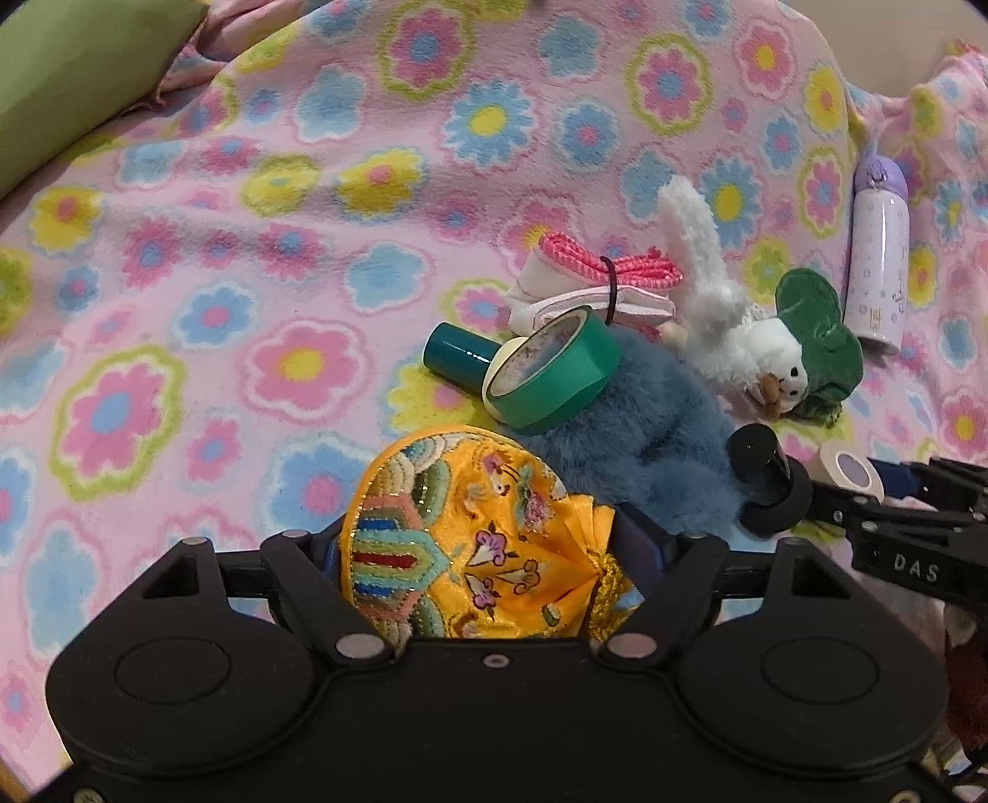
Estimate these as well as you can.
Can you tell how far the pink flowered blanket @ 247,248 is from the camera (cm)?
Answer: Depth: 22.8 centimetres.
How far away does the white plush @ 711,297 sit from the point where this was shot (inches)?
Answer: Roughly 7.7 inches from the viewpoint.
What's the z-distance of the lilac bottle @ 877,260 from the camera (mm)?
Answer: It's 288 millimetres away.
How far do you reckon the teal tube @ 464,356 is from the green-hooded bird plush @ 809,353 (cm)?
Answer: The distance is about 18.6 centimetres.
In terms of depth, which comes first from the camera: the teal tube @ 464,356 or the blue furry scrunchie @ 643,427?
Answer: That would be the blue furry scrunchie.
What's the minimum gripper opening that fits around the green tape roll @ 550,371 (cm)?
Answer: 4.5 centimetres, roughly.
